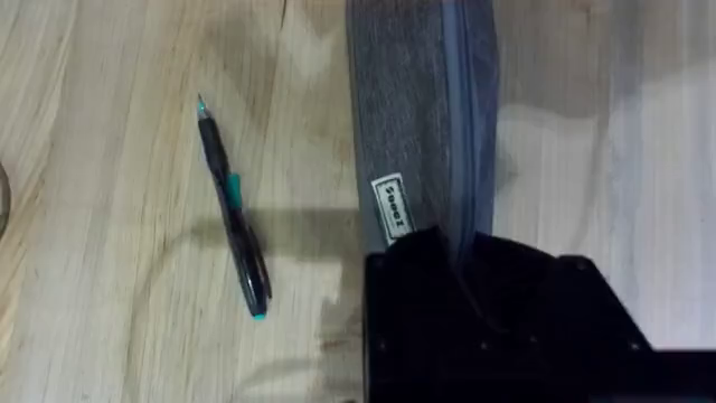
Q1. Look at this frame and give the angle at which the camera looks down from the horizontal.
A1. 82 deg

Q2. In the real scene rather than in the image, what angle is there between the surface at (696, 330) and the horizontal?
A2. 0 deg

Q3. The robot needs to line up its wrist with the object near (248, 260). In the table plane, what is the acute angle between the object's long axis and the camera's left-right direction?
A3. 72 deg

